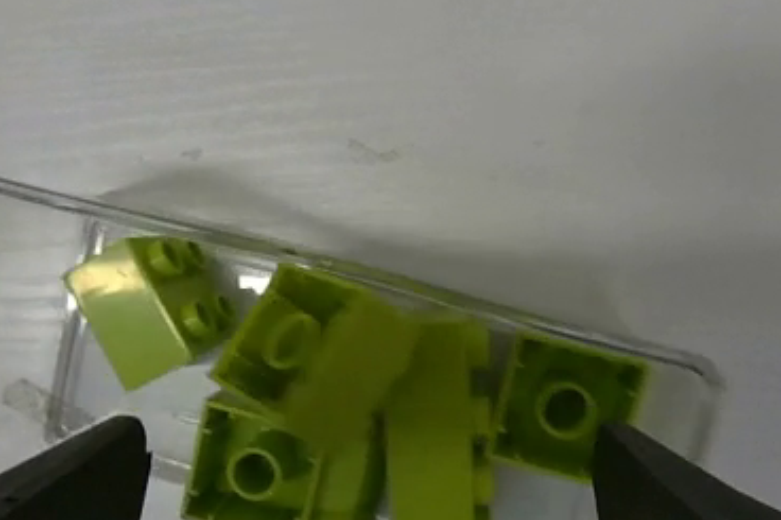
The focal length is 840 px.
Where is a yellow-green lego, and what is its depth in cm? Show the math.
Pixel: (155, 308)
Edges: (120, 241), (186, 362)
Apparent size = sqrt((186 - 120)^2 + (362 - 241)^2) = 138 px
Actual size ≈ 3.1 cm
Depth = focal length * actual size / apparent size = 840 * 3.1 / 138 = 18.9 cm
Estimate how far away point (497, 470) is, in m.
0.23
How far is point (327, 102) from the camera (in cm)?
21.7
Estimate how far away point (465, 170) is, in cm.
21.6
